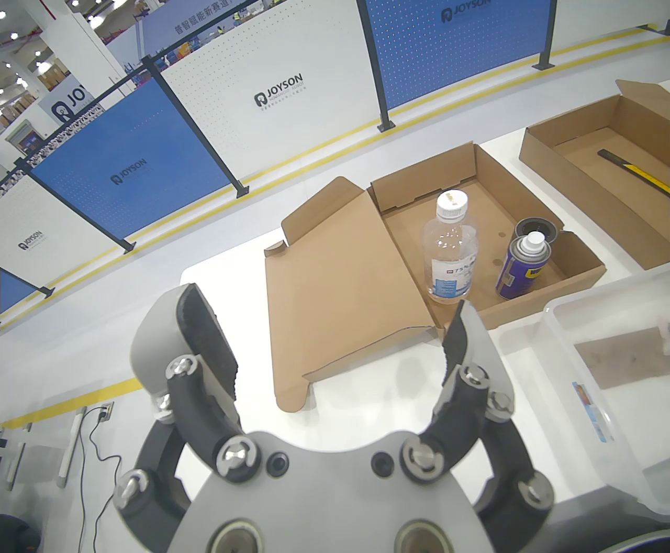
Between the point at (217, 79) and the point at (244, 362), the one more in the foreground is the point at (244, 362).
Of the point at (292, 237) and the point at (120, 281), nearest the camera position is the point at (292, 237).
The segment joining the point at (217, 79) and the point at (292, 237) has a length of 6.6 feet.
Between the point at (117, 283) and the point at (558, 417), the more distant from the lens is the point at (117, 283).
The point at (406, 110) sits 7.1 feet from the camera.
In the real scene, the point at (558, 417) and the point at (406, 110) are separated by 8.5 feet, point to point.
